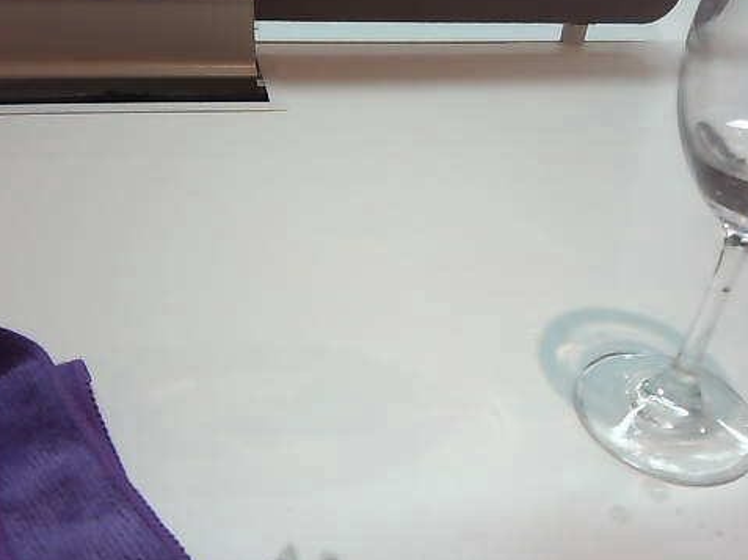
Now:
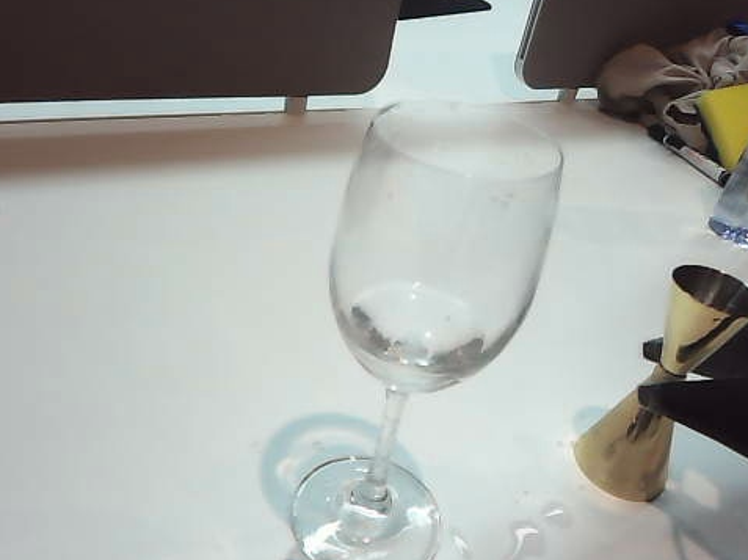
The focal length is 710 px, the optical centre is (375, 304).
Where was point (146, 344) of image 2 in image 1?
[420, 226]
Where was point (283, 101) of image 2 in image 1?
[560, 29]
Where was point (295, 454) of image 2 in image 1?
[578, 341]
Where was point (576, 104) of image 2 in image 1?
out of view
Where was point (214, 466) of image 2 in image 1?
[489, 339]
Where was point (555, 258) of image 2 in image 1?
out of view
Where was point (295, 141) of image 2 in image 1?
[573, 68]
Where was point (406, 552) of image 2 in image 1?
[719, 455]
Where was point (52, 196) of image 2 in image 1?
[335, 101]
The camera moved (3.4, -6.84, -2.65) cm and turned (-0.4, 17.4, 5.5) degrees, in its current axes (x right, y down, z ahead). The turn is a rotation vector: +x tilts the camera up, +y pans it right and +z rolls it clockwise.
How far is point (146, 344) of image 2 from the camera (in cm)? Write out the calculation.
Same point in image 1: (420, 226)
Lens distortion: small
With the camera's turn undone = (420, 226) rotated by (0.4, -17.4, -5.5) degrees = (193, 225)
Disparity in y = 225 - 344 = -119 px
Pixels from centre = 225 - 304 = -79 px
Depth = (focal length * move down - pixels from centre * move ahead) / disparity = (710 * (-6.84) - (-79) * (-2.65)) / (-119) = (-4856.4 - 209.35) / (-119) = -5065.75 / (-119) = 42.6 cm
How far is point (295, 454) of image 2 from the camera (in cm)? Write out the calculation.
Same point in image 1: (578, 341)
Lens distortion: small
With the camera's turn undone = (578, 341) rotated by (0.4, -17.4, -5.5) degrees = (360, 326)
Disparity in y = 326 - 454 = -128 px
Pixels from centre = 326 - 304 = 22 px
Depth = (focal length * move down - pixels from centre * move ahead) / disparity = (710 * (-6.84) - 22 * (-2.65)) / (-128) = (-4856.4 - (-58.3)) / (-128) = -4798.1 / (-128) = 37.5 cm
